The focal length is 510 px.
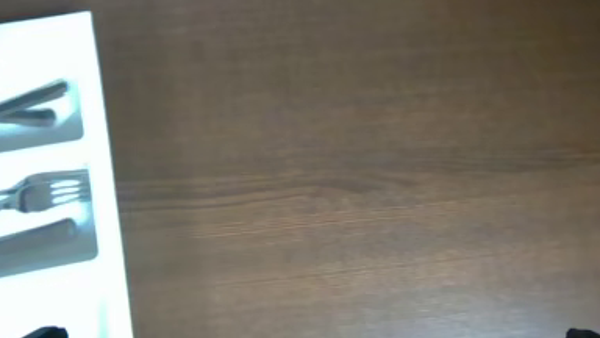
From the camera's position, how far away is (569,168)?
50.5cm

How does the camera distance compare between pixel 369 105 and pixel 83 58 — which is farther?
pixel 369 105

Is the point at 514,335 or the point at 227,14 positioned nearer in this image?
the point at 514,335

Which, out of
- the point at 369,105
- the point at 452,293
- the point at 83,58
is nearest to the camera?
the point at 83,58

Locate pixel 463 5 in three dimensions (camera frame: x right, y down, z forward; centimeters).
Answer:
(17.4, -17.4, 53.3)

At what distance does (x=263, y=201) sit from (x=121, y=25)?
0.740ft

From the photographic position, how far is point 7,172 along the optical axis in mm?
463

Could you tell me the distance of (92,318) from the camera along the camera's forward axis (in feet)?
1.474

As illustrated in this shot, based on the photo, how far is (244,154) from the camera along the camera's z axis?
0.488 meters

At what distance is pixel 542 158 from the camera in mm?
505

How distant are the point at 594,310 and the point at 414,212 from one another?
0.646 ft

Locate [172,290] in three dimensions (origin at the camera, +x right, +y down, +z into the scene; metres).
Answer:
(-0.115, 0.109, 0.460)

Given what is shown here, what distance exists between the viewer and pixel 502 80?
0.519 m

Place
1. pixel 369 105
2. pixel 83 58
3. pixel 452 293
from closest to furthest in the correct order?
1. pixel 83 58
2. pixel 452 293
3. pixel 369 105

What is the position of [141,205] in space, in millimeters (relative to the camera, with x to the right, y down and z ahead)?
(-147, 34, 473)

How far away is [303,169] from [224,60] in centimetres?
13.5

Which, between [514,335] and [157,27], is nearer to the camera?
[514,335]

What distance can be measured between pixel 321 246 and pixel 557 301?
0.233 meters

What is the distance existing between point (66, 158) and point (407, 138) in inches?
12.67

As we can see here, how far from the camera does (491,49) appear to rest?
52.5 centimetres

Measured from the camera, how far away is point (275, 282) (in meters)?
0.466

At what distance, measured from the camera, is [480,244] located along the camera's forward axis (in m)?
0.485

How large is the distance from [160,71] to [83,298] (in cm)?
22.2
